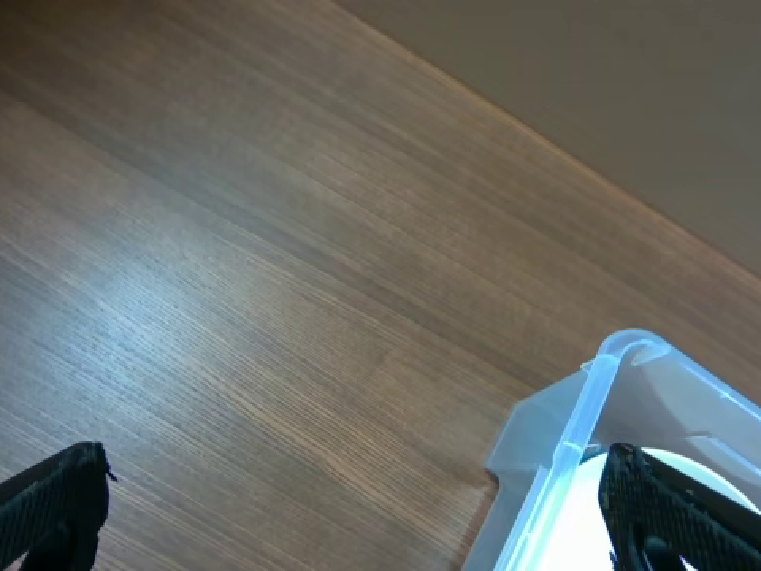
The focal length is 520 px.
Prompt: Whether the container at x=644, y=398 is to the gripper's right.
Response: Yes.

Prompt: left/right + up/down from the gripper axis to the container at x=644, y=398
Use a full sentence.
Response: The alignment correction needed for the container at x=644, y=398 in the tool frame is 18.3 cm to the right and 13.7 cm down.

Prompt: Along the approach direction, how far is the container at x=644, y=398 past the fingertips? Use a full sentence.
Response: In the gripper's forward direction, the gap from the tips to the container at x=644, y=398 measures 19.2 cm.

